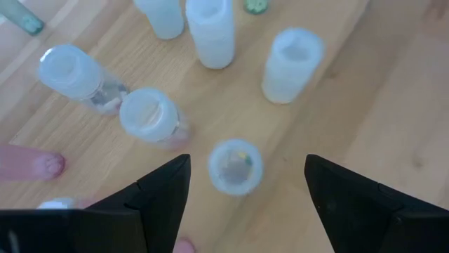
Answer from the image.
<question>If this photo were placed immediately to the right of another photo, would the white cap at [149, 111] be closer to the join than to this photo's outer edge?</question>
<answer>yes</answer>
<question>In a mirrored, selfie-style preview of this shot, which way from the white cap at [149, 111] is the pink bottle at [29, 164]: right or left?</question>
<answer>right</answer>
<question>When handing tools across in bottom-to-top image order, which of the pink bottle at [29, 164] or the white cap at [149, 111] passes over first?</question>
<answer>the pink bottle</answer>
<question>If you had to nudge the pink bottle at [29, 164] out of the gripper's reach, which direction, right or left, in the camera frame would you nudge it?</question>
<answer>left</answer>
